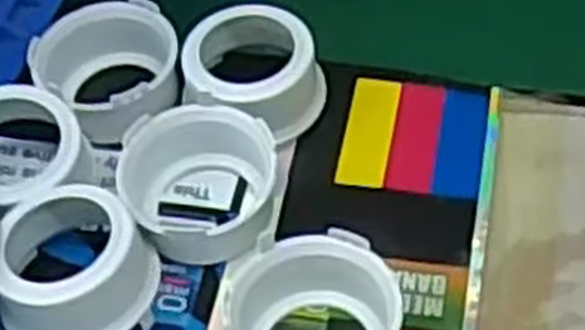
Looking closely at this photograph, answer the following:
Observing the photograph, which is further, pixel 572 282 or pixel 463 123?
pixel 463 123

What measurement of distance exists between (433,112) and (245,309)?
119mm

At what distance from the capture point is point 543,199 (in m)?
0.394

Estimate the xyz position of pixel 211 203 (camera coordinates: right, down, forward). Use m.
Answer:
(-0.029, 0.014, 0.404)

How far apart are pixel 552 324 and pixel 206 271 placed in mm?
117

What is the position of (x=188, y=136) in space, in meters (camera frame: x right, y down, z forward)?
(-0.038, -0.010, 0.412)

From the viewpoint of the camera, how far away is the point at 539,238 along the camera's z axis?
1.261 ft

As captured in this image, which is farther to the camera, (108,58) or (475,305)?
(108,58)

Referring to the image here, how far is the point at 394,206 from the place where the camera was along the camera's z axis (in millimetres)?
396

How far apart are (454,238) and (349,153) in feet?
0.173

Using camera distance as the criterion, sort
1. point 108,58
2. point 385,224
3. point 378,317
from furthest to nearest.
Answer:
point 108,58 > point 385,224 > point 378,317

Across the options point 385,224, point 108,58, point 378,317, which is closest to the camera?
point 378,317

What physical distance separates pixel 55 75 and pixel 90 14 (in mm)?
27

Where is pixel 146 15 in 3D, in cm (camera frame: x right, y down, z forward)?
(-5.5, -5.6, 42.3)

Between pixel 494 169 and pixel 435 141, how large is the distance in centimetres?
2.5

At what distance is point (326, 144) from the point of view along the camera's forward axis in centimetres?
41.4

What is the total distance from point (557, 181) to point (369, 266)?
89 millimetres

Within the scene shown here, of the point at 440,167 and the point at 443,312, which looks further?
the point at 440,167

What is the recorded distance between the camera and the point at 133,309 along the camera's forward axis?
0.370 metres

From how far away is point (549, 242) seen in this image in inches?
15.09

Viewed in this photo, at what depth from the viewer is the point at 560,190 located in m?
0.396

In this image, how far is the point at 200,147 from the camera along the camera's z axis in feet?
1.361

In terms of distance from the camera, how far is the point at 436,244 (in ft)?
1.265
